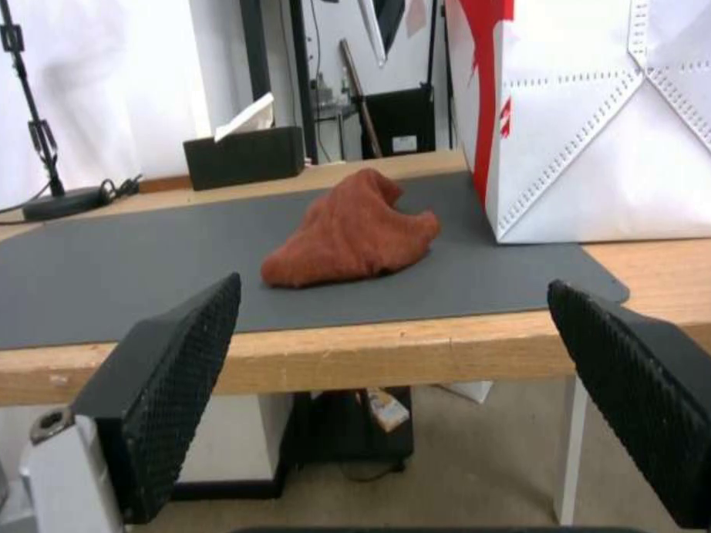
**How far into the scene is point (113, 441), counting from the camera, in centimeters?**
7.0

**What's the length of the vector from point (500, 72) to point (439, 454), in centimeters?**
109.6

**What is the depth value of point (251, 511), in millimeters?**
1138

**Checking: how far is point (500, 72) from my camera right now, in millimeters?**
281

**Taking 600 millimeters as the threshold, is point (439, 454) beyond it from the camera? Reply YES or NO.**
YES

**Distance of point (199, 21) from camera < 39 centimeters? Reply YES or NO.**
NO

